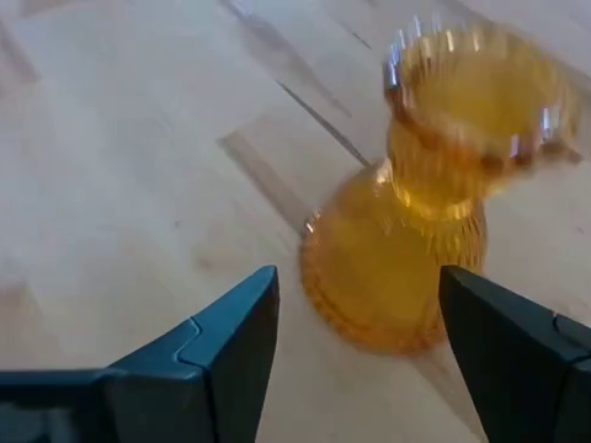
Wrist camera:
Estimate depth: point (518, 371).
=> 6.9 centimetres
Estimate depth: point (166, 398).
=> 4.6 centimetres
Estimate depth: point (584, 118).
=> 18.8 centimetres
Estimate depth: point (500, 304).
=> 7.8 centimetres
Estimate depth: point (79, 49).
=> 21.2 centimetres
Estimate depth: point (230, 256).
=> 15.6 centimetres
